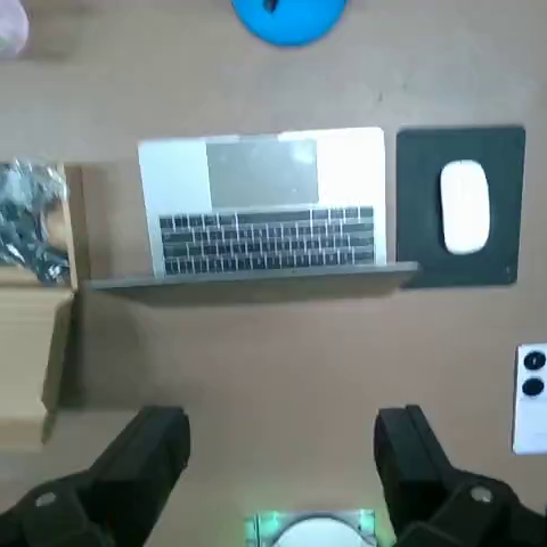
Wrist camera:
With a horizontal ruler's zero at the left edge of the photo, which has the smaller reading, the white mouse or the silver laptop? the silver laptop
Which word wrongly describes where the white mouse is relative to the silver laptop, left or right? left
